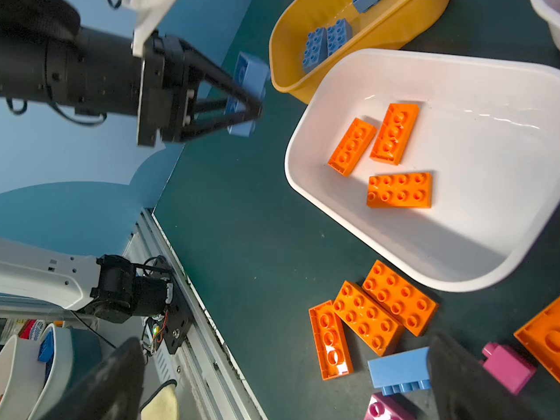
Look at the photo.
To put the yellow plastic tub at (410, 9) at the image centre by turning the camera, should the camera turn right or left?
right
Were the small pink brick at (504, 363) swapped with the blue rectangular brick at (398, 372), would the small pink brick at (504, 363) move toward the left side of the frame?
yes
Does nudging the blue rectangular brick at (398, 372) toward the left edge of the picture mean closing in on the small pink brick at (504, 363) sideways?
no
